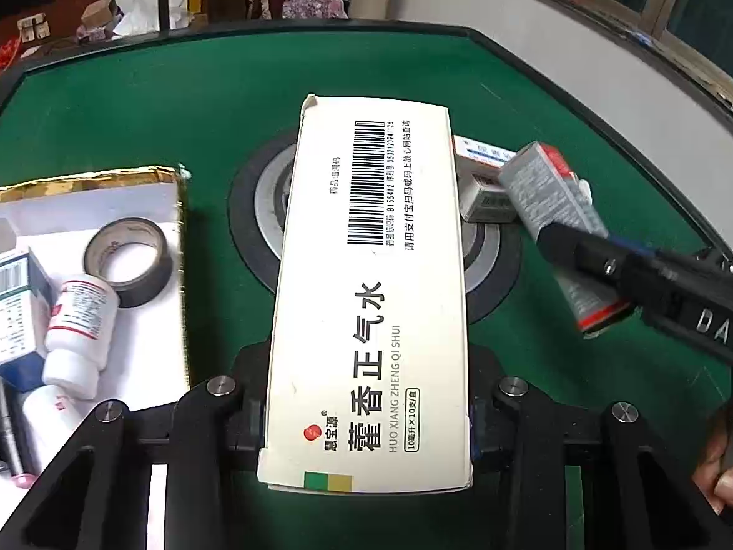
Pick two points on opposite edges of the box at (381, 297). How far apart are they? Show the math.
Physical size: about 4.3 cm
Opposite edges: (276, 292), (464, 302)
Apparent size = sqrt((464 - 276)^2 + (302 - 292)^2) = 188 px
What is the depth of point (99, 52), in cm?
41.6
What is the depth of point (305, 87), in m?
0.411
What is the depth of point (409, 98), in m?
0.434
